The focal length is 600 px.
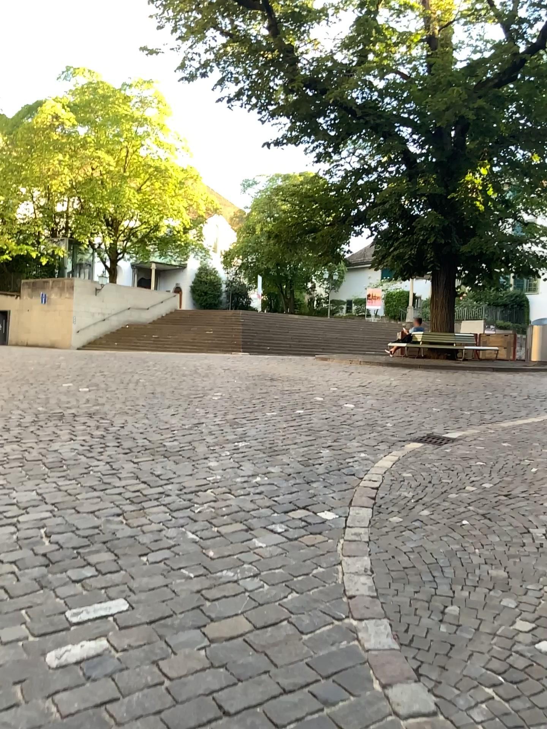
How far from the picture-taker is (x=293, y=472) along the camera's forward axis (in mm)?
4961

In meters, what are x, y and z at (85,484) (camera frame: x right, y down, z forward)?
(-1.36, 0.93, 4.40)

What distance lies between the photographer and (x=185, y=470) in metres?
4.91

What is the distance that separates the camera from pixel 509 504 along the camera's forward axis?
13.7 ft

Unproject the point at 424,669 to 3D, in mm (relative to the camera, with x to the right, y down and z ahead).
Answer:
(603, 1241, 2400)

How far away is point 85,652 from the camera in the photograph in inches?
92.2

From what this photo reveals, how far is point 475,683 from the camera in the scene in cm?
229

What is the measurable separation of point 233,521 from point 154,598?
1119 millimetres

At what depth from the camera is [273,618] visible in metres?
2.71

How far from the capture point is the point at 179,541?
138 inches

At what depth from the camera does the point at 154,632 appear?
2.52 m

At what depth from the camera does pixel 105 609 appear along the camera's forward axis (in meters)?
2.66

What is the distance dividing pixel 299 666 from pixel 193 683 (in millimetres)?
420

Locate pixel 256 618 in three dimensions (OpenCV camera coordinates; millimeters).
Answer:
(-71, 1166, 2697)
